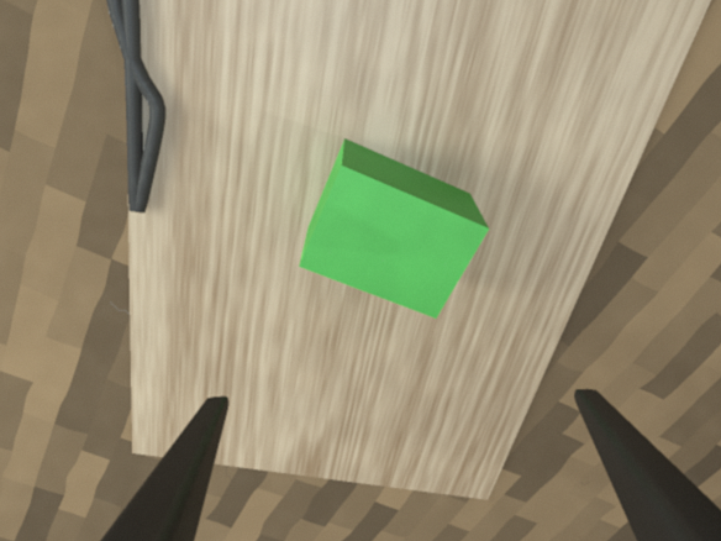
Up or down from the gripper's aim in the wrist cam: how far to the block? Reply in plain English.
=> In the eye-in-hand camera, the up/down gap between the gripper's aim and the block is 0.022 meters up.
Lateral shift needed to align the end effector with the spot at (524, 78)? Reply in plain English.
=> The lateral offset of the spot at (524, 78) from the gripper fingertips is 0.051 meters right.
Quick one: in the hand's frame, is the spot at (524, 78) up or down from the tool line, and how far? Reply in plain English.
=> Looking through the wrist camera, the vertical separation between the gripper's forward line and the spot at (524, 78) is 0.068 meters up.
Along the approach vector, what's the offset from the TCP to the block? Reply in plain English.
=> The axial distance from the jaws to the block is 0.063 meters.
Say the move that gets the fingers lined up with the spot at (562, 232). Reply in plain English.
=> The end effector points straight at the spot at (562, 232) after shifting 0.077 meters right and 0.005 meters up.
